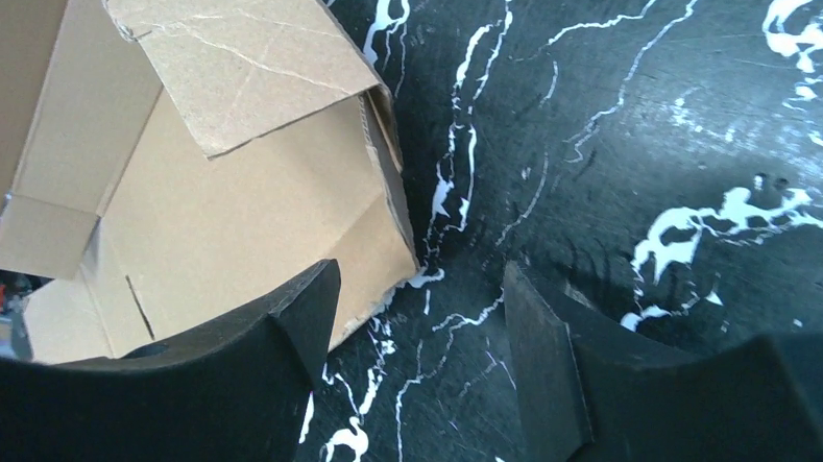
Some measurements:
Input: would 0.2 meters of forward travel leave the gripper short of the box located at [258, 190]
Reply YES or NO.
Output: NO
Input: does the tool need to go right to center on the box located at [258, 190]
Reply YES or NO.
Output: NO
